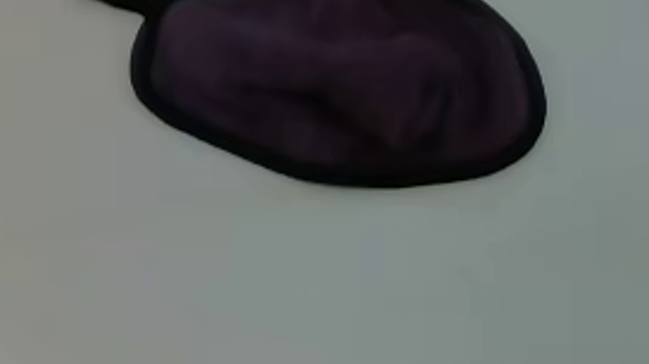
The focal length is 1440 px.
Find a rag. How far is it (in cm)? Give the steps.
Location: (338, 63)
Opposite edges: (131, 57), (531, 57)
Span in the image = 531 - 131 = 400 px
Actual span ≈ 16.1 cm
Distance from the camera = focal length * actual span / span in the image = 1440 * 16.1 / 400 = 58.0 cm
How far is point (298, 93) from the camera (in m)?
0.571
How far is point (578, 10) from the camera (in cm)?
61.7
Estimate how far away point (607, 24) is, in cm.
61.4
